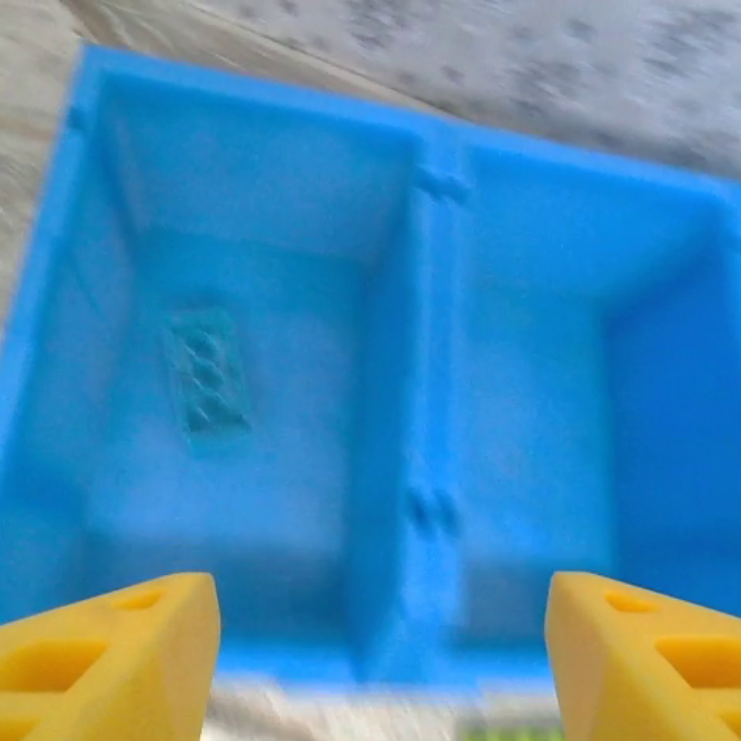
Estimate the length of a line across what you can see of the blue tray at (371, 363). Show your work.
True size ≈ 23.4 cm
Edges: (391, 682), (474, 127)
Size in the image = √((474 − 391)² + (682 − 127)²) = 561 px
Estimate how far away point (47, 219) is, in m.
0.22
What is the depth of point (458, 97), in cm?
42.4
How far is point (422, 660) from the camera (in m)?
0.23
